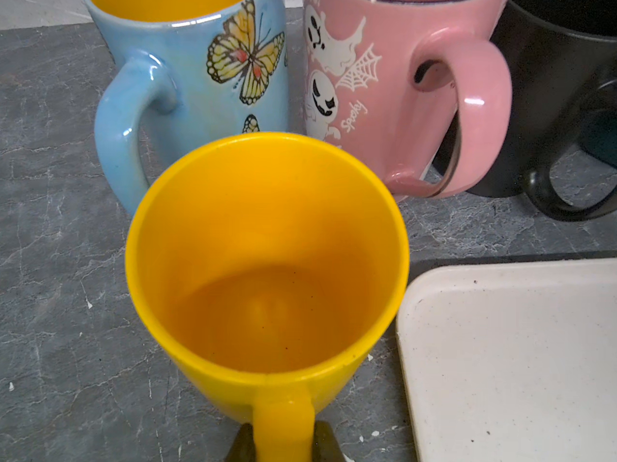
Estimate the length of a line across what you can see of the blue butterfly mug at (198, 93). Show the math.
True size ~ 8.6 cm
Edges: (99, 102), (287, 85)
Apparent size = sqrt((287 - 99)**2 + (102 - 85)**2) = 189 px
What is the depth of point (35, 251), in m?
0.215
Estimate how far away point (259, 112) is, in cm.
16.0
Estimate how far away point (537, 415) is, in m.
0.157
